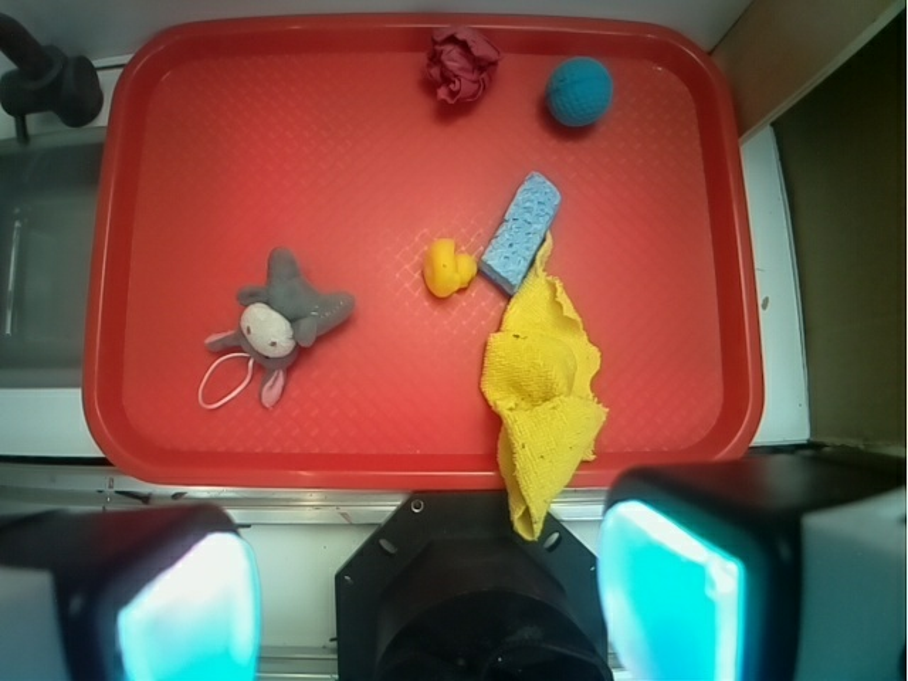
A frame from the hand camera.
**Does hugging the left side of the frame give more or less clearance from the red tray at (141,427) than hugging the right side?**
less

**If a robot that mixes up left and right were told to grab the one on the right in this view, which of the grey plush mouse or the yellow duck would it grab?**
the grey plush mouse

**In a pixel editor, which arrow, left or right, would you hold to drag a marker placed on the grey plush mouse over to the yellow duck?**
right

